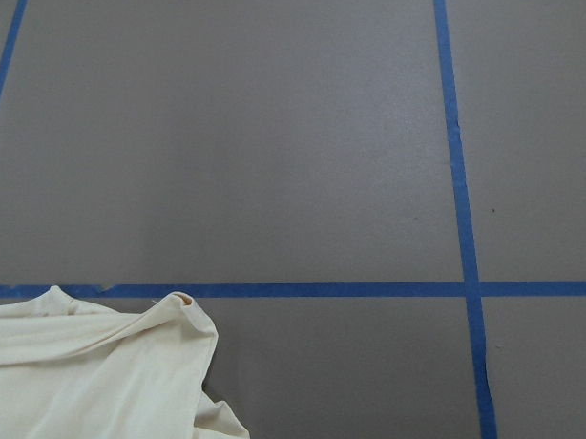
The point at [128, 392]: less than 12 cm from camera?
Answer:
no
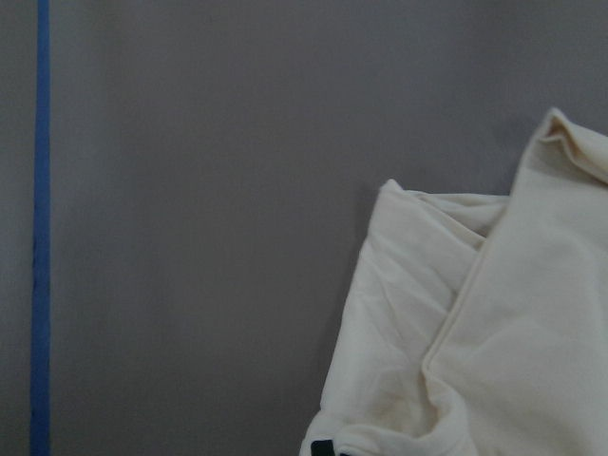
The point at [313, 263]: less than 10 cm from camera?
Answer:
no
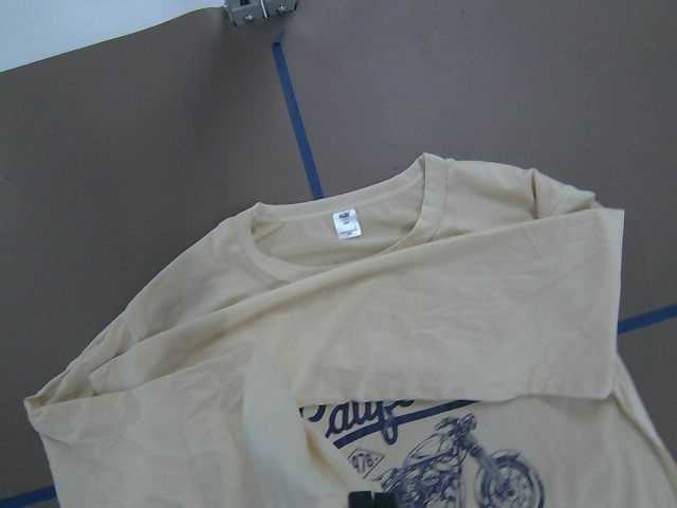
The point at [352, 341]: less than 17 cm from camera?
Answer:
no
